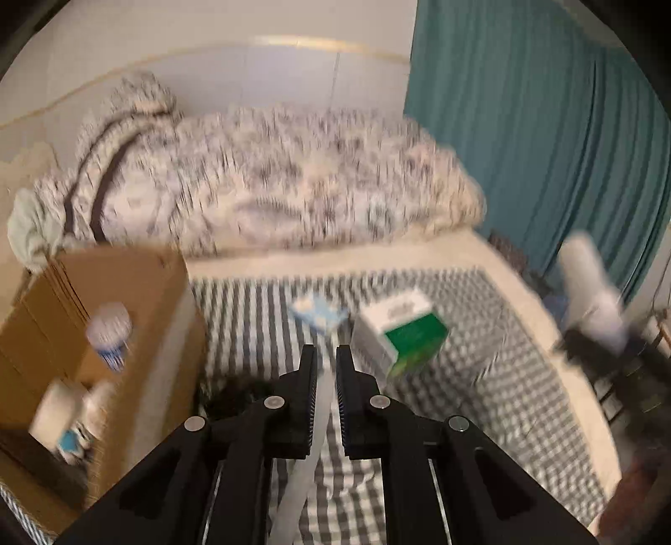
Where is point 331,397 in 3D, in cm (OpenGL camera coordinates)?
(0.8, -12.7, -28.2)

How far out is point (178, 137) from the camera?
0.44 meters

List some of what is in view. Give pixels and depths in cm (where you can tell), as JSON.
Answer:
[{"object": "white bottle", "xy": [109, 333], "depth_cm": 20.2}, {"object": "roll", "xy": [55, 412]}, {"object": "small blue packet", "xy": [318, 312], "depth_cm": 36.1}, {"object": "checked cloth", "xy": [482, 402], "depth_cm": 27.0}, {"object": "cardboard box", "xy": [139, 293], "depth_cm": 25.1}, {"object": "thin white strip", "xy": [300, 473], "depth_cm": 20.2}]

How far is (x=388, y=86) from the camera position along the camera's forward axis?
2.899ft

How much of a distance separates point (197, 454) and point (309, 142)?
679mm

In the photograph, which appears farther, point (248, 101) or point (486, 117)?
point (486, 117)

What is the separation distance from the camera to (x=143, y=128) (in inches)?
15.95

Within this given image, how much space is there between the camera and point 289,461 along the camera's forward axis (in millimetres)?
216

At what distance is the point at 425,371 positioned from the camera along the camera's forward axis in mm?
318

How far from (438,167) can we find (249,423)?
723mm

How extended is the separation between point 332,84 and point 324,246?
2.886 ft

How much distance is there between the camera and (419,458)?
4.8 cm

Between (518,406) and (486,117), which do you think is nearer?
(518,406)

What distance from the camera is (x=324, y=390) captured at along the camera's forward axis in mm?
290

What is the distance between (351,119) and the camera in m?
0.64

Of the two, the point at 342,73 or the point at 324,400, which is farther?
the point at 342,73

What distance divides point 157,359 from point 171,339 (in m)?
0.03

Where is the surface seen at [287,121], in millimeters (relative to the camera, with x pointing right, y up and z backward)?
(-100, 437, -575)
